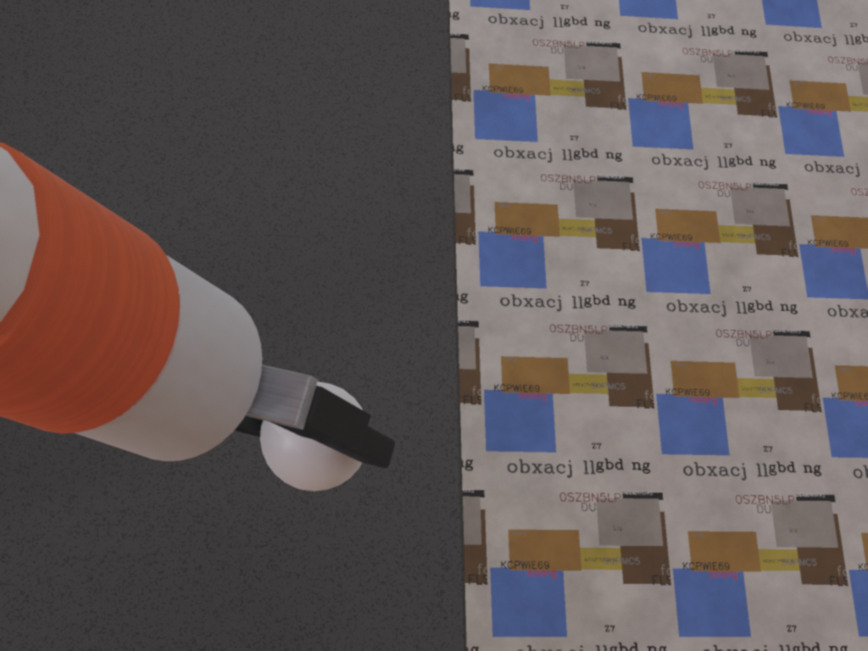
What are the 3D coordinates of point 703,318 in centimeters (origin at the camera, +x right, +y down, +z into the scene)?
(34.1, -0.9, 148.4)

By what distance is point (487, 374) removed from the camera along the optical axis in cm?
142.1

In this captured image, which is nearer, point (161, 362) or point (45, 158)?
point (161, 362)

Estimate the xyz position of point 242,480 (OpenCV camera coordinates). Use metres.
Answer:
(-0.103, 0.083, 0.627)

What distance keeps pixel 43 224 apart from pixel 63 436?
0.384 metres

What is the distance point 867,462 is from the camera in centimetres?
143.5

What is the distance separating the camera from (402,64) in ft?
2.431

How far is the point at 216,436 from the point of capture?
355mm

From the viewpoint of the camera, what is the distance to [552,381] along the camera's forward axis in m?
1.427

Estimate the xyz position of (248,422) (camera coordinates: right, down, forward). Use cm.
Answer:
(-7.2, 3.8, 45.7)

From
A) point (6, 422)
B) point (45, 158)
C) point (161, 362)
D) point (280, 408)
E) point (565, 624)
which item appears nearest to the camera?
point (161, 362)

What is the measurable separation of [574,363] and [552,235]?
0.176 metres

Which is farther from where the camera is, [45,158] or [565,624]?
[565,624]

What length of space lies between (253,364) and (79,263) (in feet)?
0.299

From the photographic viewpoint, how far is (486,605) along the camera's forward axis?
51.69 inches

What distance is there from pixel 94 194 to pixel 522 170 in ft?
3.019

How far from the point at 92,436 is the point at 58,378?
0.049 meters

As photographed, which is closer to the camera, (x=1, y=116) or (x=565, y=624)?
(x=1, y=116)

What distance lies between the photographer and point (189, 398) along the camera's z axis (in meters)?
0.332

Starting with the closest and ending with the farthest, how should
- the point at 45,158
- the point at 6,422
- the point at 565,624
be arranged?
1. the point at 6,422
2. the point at 45,158
3. the point at 565,624

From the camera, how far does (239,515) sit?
0.619 metres

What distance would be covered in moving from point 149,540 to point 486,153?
3.329 feet

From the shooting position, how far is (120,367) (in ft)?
0.975
